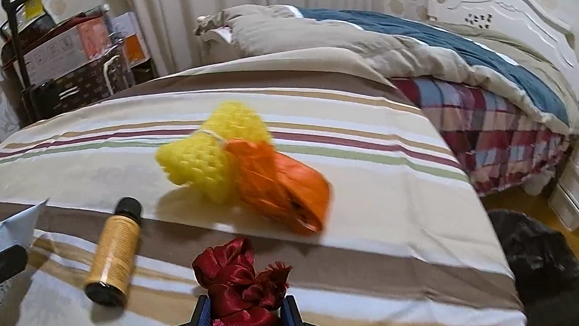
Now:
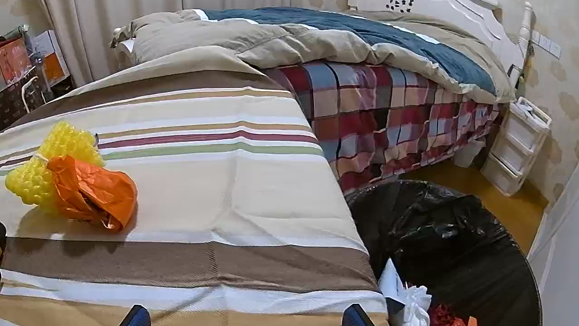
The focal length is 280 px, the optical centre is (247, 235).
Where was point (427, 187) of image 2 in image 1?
[525, 220]
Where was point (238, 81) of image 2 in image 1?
[371, 90]
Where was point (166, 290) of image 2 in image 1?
[376, 301]
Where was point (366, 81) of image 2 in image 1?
[465, 102]
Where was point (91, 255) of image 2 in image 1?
[279, 254]
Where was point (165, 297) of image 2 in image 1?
[376, 307]
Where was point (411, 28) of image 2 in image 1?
[491, 47]
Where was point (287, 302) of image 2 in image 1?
[474, 318]
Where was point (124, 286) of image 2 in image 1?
[331, 294]
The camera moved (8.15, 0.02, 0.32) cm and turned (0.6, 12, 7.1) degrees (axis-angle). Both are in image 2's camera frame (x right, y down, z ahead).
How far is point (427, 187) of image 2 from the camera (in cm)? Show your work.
Same point in image 1: (525, 220)
Lens distortion: too large to triangulate
Estimated depth ≈ 29.7 cm
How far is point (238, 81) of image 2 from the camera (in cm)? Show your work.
Same point in image 1: (371, 90)
Lens distortion: too large to triangulate
Estimated depth ≈ 31.6 cm
